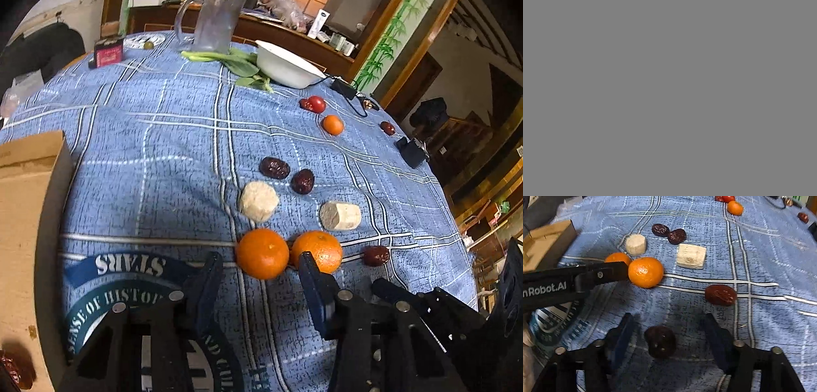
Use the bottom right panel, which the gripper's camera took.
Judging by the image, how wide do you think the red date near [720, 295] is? 0.019 meters
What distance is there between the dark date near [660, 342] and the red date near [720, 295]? 0.067 meters
